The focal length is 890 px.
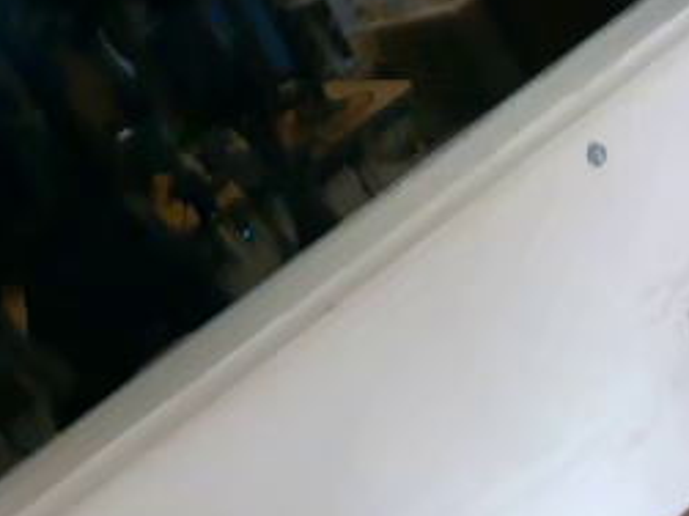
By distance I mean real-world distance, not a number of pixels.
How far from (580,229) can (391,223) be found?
6.15 inches

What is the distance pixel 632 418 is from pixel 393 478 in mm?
224

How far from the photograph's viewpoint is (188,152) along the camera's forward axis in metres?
2.788

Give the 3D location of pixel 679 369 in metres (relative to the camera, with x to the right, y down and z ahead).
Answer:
(0.286, 0.096, 0.755)

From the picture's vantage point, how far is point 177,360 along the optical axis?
624mm

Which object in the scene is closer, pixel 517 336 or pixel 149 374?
pixel 149 374

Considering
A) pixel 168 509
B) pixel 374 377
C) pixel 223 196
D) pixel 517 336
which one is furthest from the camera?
pixel 223 196

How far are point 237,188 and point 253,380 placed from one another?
2271 millimetres

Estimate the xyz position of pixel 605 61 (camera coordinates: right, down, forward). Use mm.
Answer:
(199, -148, 697)

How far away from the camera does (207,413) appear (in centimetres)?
59.8

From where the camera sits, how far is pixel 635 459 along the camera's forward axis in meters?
0.751

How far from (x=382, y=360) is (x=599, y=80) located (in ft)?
0.878

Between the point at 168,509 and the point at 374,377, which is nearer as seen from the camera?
the point at 168,509

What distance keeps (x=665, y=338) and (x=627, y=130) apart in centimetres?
17.9

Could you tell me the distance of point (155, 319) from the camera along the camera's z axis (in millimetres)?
2763

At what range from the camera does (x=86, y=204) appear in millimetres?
2738

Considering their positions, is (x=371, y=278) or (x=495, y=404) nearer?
(x=371, y=278)

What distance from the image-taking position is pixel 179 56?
2746 millimetres

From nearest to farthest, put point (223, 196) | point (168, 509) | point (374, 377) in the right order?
point (168, 509), point (374, 377), point (223, 196)

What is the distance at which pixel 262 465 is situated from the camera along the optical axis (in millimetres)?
617

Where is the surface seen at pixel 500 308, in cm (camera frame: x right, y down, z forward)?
(11.8, 4.0, 67.6)

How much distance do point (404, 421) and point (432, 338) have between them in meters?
0.065

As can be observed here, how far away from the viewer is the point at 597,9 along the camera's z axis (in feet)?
5.201
